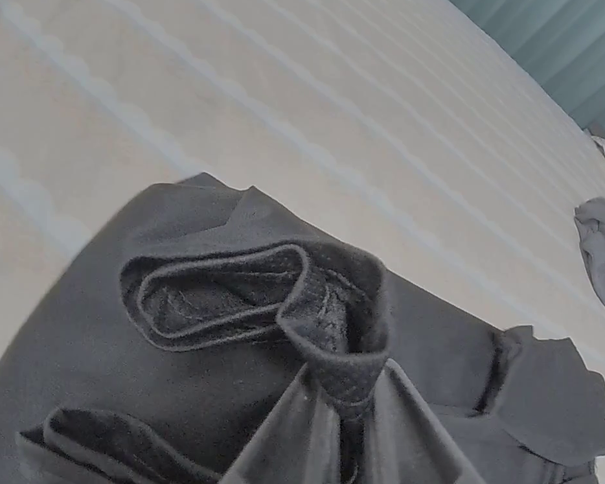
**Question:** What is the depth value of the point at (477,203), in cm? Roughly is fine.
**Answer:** Its depth is about 32 cm.

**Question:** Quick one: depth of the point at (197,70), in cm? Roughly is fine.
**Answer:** Close to 22 cm.

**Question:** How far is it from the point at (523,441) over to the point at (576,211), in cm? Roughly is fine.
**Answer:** Roughly 47 cm in a straight line.

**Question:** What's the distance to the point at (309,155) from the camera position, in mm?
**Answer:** I'd say 235 mm.

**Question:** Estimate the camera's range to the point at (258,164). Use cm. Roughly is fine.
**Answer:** Maybe 21 cm.

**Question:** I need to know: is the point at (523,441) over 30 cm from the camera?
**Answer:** no

